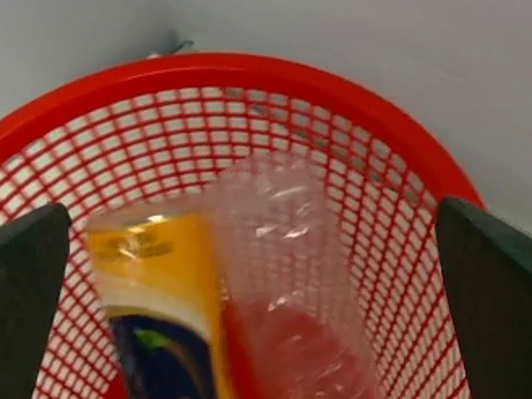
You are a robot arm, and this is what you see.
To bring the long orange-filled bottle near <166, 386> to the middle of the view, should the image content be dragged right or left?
Right
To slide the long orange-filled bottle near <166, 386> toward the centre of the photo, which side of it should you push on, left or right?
Left
